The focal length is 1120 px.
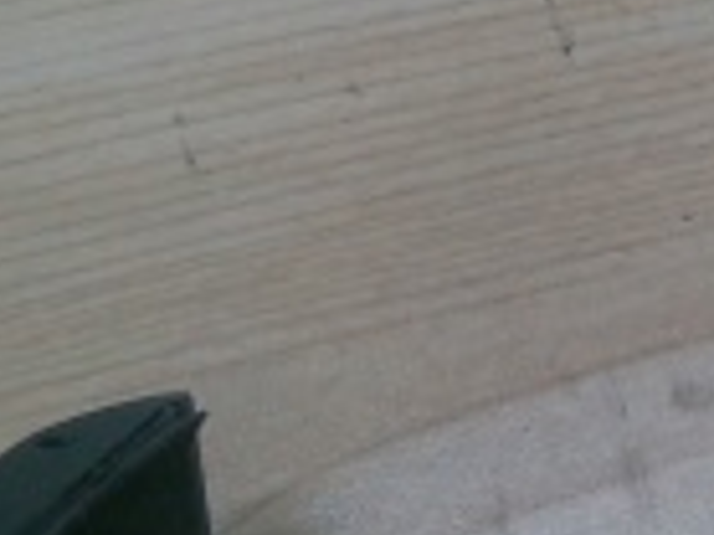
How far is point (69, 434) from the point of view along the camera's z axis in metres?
0.087

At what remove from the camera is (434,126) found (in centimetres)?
12.6

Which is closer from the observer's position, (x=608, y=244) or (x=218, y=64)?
(x=608, y=244)

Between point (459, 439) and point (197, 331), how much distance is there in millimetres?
30

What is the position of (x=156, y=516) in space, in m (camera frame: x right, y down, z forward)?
(-0.014, 0.018, 0.083)

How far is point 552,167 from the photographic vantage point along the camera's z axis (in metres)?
0.120

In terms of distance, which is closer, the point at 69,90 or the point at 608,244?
the point at 608,244

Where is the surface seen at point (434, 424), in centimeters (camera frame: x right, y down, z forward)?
(0.7, 1.5, 10.8)

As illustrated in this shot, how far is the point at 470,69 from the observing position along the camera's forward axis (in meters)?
0.129

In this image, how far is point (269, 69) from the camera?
0.443ft

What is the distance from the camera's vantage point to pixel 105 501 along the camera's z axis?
3.04 inches

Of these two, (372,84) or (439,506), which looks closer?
(439,506)

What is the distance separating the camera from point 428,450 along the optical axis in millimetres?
106

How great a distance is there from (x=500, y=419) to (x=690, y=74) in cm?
4.6

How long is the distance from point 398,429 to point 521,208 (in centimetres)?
2.7

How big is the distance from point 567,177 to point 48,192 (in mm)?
56

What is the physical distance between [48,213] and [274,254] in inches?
1.00

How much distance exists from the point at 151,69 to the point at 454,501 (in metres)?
0.064

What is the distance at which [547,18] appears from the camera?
131 millimetres

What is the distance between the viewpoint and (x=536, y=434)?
0.343 feet

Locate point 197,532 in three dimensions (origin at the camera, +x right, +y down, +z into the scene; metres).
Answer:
(-0.012, 0.020, 0.088)
